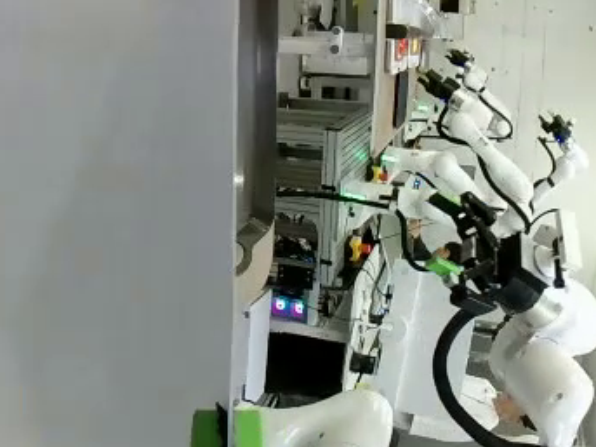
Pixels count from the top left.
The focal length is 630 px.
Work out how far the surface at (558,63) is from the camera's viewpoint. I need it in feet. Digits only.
15.7

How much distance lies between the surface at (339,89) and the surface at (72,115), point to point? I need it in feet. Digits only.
12.5

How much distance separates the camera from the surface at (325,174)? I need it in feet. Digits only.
7.4

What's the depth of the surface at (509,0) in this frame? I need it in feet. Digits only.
15.4

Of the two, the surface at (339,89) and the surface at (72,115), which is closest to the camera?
surface at (72,115)

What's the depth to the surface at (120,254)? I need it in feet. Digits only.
0.6

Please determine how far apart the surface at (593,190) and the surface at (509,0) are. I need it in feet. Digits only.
5.6

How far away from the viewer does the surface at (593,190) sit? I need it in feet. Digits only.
16.4

